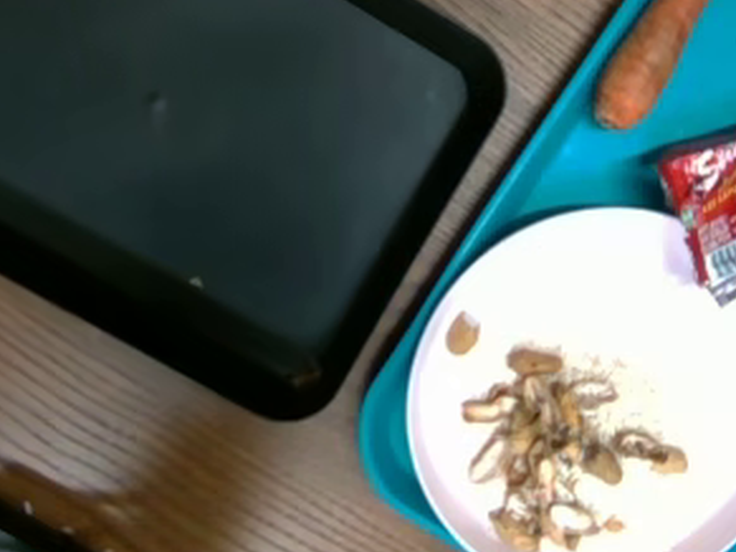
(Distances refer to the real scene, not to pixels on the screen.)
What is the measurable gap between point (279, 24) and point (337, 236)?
0.100 metres

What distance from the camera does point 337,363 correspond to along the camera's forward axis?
0.392 metres

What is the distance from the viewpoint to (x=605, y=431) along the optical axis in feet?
1.267

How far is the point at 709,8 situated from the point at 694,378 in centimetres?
17.4

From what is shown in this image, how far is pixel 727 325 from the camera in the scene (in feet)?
1.256

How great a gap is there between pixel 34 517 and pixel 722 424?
33.2 centimetres

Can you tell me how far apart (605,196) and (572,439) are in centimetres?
11.4

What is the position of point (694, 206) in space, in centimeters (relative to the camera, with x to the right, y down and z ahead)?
(14.2, -3.0, 35.4)

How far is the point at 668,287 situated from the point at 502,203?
0.087 metres

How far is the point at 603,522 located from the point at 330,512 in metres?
0.131

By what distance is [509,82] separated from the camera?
37.7 cm

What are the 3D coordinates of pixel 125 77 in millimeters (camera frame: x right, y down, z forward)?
(-109, -90, 367)

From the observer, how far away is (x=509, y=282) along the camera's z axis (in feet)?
1.257

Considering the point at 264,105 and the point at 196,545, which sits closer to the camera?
the point at 264,105

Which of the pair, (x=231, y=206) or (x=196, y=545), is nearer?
(x=231, y=206)

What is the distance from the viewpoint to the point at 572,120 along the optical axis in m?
0.375

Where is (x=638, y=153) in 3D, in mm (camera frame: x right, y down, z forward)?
(127, -58, 381)

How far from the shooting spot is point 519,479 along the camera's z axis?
1.290 ft

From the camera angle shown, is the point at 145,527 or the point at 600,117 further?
the point at 145,527

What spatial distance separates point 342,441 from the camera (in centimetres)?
40.0

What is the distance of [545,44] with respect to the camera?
375mm
